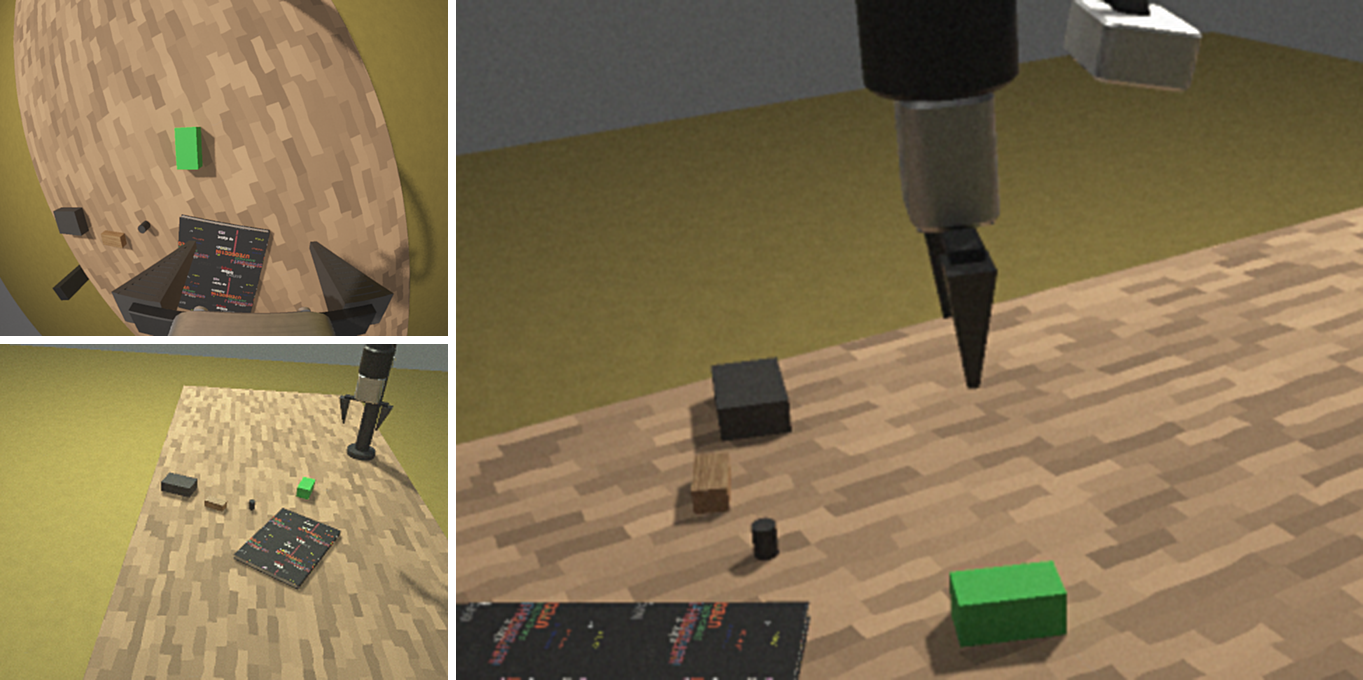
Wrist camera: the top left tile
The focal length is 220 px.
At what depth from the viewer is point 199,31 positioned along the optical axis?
324 millimetres

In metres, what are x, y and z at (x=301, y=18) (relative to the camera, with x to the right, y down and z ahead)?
(0.121, -0.249, 0.295)

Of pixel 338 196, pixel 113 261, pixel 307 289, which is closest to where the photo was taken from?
pixel 338 196

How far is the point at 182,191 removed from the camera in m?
0.377

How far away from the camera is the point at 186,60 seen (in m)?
0.336

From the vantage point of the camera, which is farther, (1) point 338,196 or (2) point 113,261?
(2) point 113,261

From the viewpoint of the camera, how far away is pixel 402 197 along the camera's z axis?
32.2 cm

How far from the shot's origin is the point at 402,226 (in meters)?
0.330

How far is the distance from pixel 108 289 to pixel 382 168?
26.41 inches

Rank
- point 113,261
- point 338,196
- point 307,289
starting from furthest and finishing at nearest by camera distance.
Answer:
point 113,261
point 307,289
point 338,196

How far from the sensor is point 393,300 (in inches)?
14.27

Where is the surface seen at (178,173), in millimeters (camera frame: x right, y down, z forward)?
(-78, 9, 372)

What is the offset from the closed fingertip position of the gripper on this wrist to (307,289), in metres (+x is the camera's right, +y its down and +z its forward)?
(0.146, 0.200, 0.254)

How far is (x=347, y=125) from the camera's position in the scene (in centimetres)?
31.7

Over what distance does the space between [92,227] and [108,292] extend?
7.44 inches

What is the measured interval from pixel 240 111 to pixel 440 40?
1.745 m

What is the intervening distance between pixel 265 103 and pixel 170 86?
0.522 feet

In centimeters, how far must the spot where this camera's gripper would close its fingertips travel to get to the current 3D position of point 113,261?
44.3

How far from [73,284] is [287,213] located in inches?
61.35

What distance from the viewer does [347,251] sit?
0.356m

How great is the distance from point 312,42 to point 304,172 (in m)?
0.217

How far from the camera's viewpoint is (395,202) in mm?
325

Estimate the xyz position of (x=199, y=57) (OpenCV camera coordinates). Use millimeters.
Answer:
(-44, -179, 333)

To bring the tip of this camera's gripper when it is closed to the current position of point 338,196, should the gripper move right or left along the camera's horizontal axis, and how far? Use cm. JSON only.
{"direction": "right", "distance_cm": 17.6}
